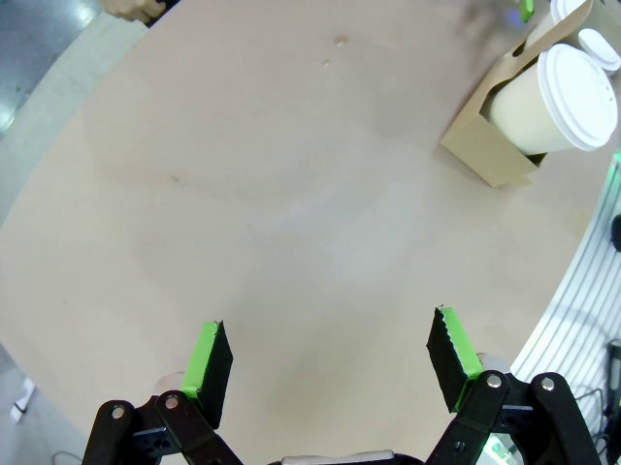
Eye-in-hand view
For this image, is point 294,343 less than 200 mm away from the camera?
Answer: no
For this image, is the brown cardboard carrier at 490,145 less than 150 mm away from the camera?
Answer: no
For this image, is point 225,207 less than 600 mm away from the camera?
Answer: yes
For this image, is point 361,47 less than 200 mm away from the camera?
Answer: no
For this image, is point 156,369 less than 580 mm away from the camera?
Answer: yes
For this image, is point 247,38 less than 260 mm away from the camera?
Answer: no
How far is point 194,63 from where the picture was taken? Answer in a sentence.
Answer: Point 194,63 appears at a camera distance of 360 mm.
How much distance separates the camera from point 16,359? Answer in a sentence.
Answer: The depth of point 16,359 is 323 mm.
